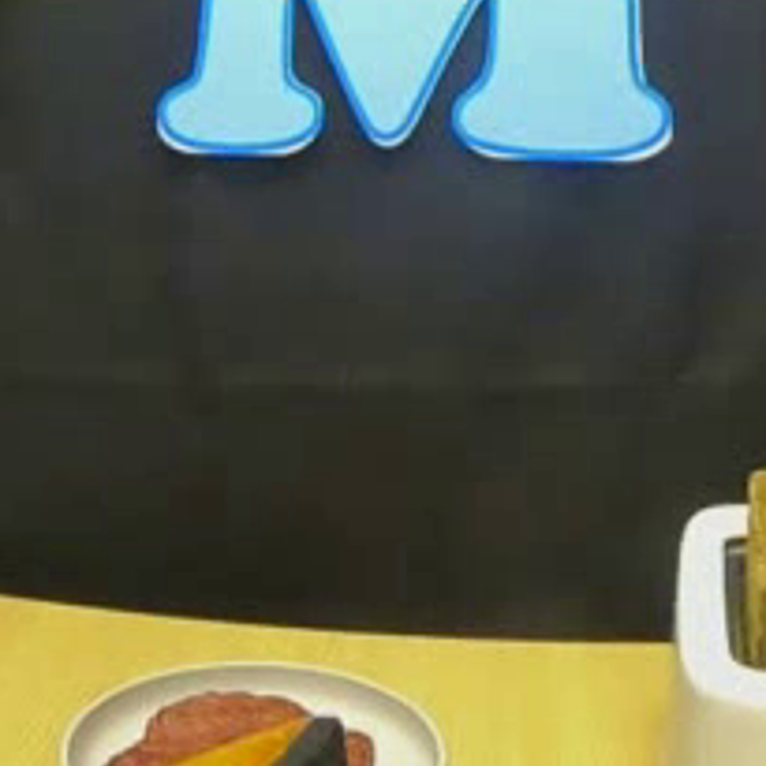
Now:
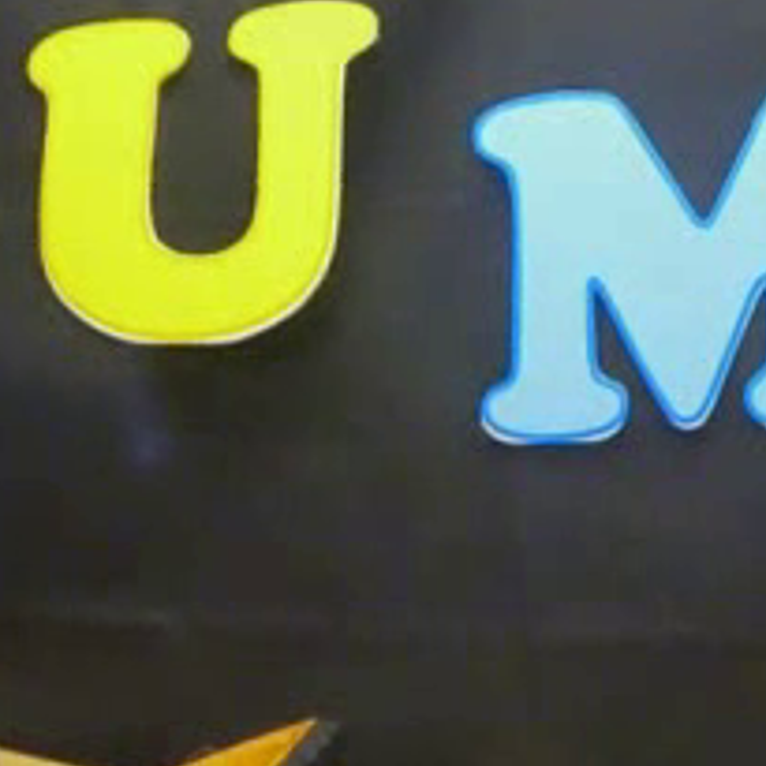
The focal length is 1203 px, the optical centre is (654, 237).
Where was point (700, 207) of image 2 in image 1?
out of view
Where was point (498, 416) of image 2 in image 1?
[176, 121]
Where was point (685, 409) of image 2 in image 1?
[385, 123]
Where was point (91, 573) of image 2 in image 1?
out of view
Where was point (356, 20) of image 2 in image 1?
out of view
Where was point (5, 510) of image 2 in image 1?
out of view
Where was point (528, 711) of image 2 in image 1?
[191, 470]
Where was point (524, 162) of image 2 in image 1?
out of view
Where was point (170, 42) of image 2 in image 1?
out of view
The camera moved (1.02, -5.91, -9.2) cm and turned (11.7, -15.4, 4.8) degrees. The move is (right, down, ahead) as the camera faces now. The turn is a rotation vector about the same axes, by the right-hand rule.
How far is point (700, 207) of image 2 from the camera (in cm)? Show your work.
Same point in image 1: out of view, so can't triangulate
Depth ~ 98.1 cm
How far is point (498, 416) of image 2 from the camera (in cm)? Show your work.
Same point in image 1: (176, 121)
Lens distortion: too large to triangulate
Depth ~ 95.9 cm
